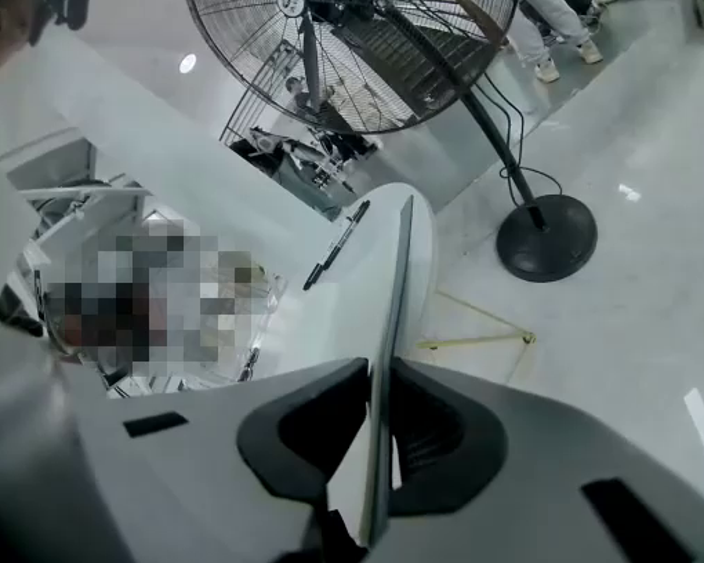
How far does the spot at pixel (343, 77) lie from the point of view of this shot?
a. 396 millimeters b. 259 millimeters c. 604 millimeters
a

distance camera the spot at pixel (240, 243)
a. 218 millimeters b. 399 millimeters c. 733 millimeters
c

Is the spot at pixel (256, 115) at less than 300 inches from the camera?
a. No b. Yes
b

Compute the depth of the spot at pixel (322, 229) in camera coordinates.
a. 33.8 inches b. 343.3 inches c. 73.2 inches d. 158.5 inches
a

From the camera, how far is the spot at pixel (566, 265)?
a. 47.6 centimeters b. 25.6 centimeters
a

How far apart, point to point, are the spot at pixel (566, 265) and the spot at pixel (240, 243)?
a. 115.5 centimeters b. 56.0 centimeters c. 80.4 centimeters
a

